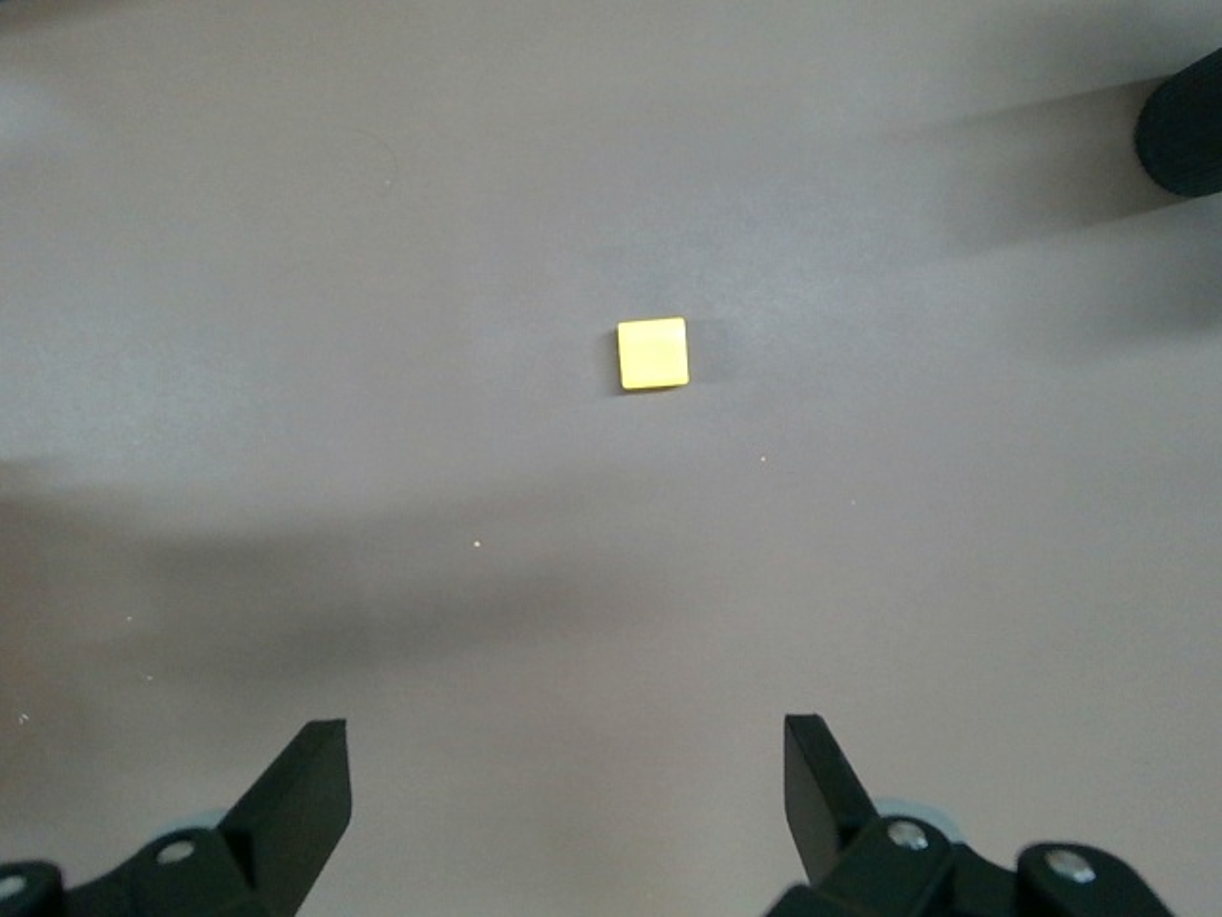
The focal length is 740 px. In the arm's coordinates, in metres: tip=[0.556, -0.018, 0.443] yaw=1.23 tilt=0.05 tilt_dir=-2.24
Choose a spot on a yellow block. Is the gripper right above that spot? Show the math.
Yellow block: pixel (653, 354)
Going straight down, the gripper lands at: (625, 481)
Offset right in the image ≈ 0.022 m
Offset up in the image ≈ 0.101 m
Image right, in the arm's axes = (cos(yaw), sin(yaw)) = (cos(1.23), sin(1.23)) = (0.334, 0.942)
Image up, in the arm's axes = (-sin(yaw), cos(yaw)) = (-0.942, 0.334)
Move = offset right × image right + offset up × image up = 0.022 × (0.334, 0.942) + 0.101 × (-0.942, 0.334) = (-0.088, 0.054) m
New position = tip + move = (0.556, -0.018) + (-0.088, 0.054) = (0.468, 0.036) m
Distance to move = √((-0.088)² + 0.054²) = 0.103 m
Lined up (within 0.02 m)? 0.103 ≥ 0.02, so no
